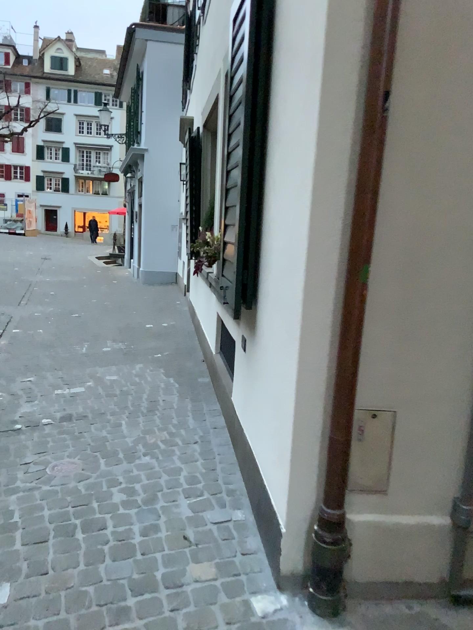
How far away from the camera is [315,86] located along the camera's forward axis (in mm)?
1575

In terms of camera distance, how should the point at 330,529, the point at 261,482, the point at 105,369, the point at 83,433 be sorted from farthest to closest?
the point at 105,369 → the point at 83,433 → the point at 261,482 → the point at 330,529

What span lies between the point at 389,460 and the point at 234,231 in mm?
1243

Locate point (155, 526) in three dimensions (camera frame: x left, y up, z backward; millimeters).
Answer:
(338, -922, -2197)

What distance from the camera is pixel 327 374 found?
1.69 metres

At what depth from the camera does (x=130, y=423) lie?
3.30 m

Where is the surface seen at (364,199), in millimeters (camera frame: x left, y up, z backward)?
(-381, 321, -1538)

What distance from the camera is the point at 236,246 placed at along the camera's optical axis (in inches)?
95.3

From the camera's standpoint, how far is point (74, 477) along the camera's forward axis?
2.60 metres

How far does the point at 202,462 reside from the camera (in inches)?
110

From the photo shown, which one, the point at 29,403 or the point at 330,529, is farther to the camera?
the point at 29,403

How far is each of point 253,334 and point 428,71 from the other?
4.39ft

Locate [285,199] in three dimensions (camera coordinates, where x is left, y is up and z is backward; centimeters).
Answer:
(-19, 42, -201)

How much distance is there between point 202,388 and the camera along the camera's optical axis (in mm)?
3975

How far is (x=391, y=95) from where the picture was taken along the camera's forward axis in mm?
1547

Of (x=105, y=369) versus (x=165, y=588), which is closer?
(x=165, y=588)

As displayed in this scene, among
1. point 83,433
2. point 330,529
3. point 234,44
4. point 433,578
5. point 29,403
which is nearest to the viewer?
point 330,529

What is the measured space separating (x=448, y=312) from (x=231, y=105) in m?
1.37

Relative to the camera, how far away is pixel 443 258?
1.64m

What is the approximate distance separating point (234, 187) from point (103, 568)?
170 centimetres

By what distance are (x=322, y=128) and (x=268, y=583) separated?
5.11 ft

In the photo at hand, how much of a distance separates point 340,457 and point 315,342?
15.3 inches

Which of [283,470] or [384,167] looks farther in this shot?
[283,470]
